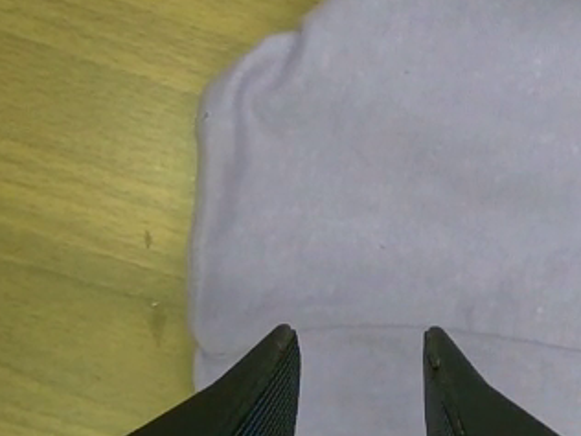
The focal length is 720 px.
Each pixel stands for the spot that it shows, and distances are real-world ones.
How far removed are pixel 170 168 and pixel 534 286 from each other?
0.124 m

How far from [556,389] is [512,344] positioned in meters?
0.022

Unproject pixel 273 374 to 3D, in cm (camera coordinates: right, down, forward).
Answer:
(-0.3, 2.5, 11.6)

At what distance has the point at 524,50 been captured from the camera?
23.5 cm

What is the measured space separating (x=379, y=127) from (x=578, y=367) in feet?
0.342

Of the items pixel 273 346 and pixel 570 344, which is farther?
pixel 570 344

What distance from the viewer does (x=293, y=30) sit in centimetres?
23.6

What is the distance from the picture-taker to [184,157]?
0.773 ft

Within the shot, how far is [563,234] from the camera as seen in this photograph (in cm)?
23.2

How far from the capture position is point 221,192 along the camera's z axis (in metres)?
0.233

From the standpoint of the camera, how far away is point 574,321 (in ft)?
0.758

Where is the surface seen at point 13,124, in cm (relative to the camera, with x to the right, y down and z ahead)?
(-8.4, -2.9, 23.6)

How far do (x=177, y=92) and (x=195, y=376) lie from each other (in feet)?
0.294

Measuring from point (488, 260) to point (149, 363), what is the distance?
11.4 cm

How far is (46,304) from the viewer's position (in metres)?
0.234

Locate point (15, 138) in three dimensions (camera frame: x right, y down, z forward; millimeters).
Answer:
(-84, -24, 236)

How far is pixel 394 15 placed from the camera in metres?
0.234

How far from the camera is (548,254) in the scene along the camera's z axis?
0.762 ft

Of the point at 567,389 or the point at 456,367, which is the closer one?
the point at 456,367

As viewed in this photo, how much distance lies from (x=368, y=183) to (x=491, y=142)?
43 mm
